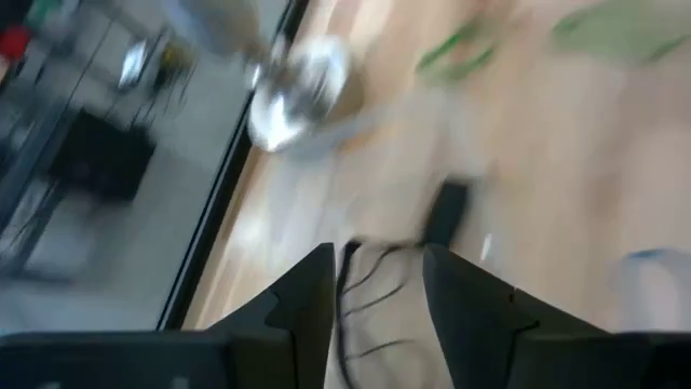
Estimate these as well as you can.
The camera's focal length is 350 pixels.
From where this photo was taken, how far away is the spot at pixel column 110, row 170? 7.3 ft
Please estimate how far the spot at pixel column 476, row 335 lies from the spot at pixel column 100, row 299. 8.6 ft
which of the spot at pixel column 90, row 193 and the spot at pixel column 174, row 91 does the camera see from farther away The spot at pixel column 174, row 91
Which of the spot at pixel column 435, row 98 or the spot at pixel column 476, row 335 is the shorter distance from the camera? The spot at pixel column 476, row 335
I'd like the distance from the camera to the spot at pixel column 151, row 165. 7.8 ft
